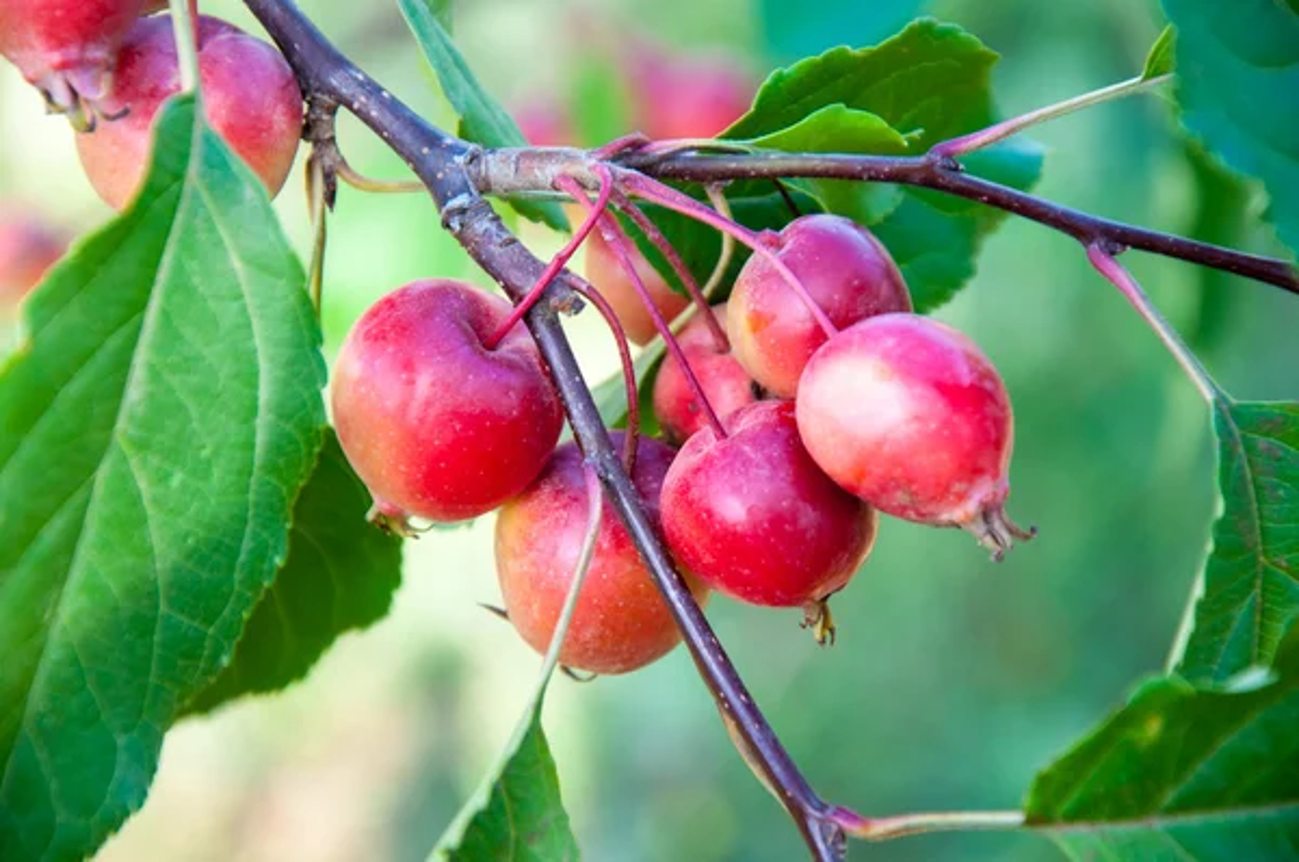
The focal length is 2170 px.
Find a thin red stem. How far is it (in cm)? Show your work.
Position in the image: (648, 302)
Endpoints: (568, 178), (724, 438)
Span in pixels = √((724 − 568)² + (438 − 178)²) = 303 px
Real span ≈ 3.8 cm
Distance from the camera = focal length × real span ÷ span in pixels = 2170 × 3.8 ÷ 303 = 27.2 cm
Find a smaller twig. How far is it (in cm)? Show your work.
Position in the image: (1040, 118)
Endpoints: (929, 154), (1172, 76)
Span in pixels = √((1172 − 929)² + (154 − 76)²) = 255 px
Real span ≈ 3.3 cm
Distance from the camera = focal length × real span ÷ span in pixels = 2170 × 3.3 ÷ 255 = 28.1 cm
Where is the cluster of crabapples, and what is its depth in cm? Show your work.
Position in the image: (735, 416)
Endpoints: (351, 455), (1007, 423)
Span in pixels = √((1007 − 351)² + (455 − 423)²) = 657 px
Real span ≈ 8.1 cm
Distance from the camera = focal length × real span ÷ span in pixels = 2170 × 8.1 ÷ 657 = 26.8 cm
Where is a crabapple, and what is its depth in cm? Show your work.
Position in the image: (442, 403)
Endpoints: (414, 282), (468, 516)
Span in pixels = √((468 − 414)² + (516 − 282)²) = 240 px
Real span ≈ 3.0 cm
Distance from the camera = focal length × real span ÷ span in pixels = 2170 × 3.0 ÷ 240 = 27.1 cm
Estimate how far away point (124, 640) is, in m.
0.25
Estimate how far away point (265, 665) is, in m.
0.32
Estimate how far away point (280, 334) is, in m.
0.26
